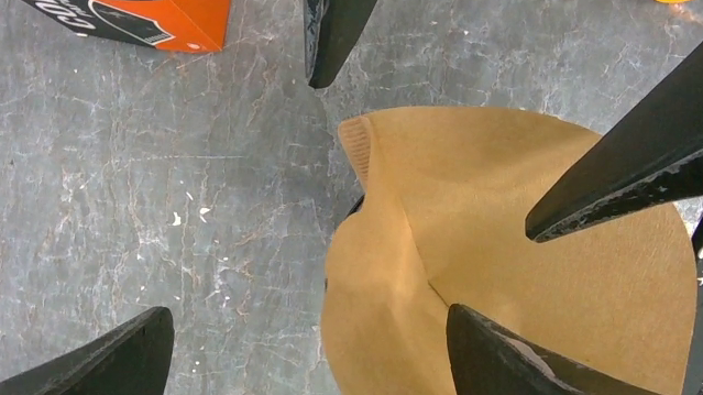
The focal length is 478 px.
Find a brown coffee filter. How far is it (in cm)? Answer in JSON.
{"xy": [543, 291], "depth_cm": 15.8}
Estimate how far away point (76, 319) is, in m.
0.411
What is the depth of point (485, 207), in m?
0.159
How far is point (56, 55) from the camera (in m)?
0.400
